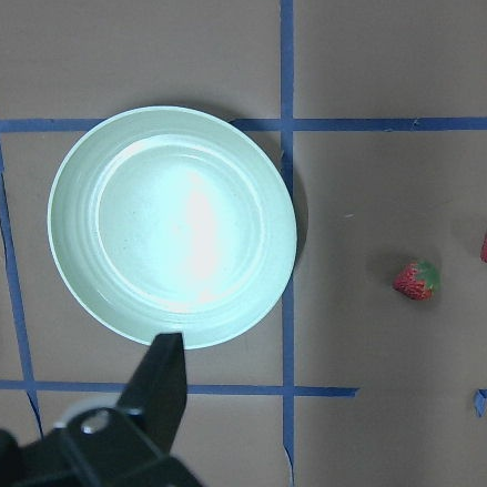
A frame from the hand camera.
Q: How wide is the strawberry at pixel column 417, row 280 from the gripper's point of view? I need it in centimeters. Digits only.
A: 3.0
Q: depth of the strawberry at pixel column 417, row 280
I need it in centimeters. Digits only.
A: 40.9
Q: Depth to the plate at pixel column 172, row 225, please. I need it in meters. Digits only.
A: 0.423
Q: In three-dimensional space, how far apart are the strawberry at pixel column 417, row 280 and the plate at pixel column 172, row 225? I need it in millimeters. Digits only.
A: 202
